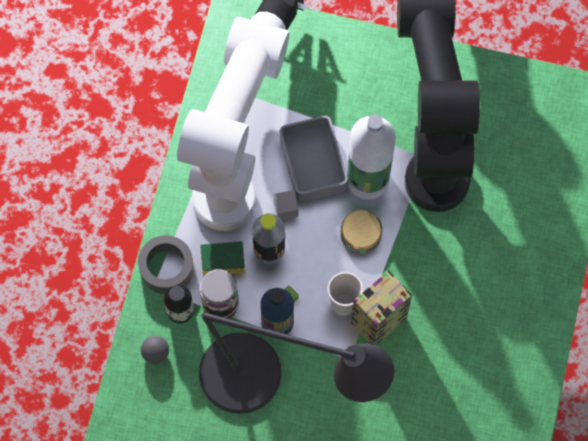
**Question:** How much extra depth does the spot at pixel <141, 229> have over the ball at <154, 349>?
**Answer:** about 3.3 feet

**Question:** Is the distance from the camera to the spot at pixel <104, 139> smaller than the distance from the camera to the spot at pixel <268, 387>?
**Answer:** no

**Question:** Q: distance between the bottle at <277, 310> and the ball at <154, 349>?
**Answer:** about 0.9 feet

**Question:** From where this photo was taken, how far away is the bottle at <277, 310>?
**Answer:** about 11.1 feet

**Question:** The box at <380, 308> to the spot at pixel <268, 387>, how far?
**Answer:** about 0.9 feet

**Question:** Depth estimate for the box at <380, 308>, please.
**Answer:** about 11.0 feet

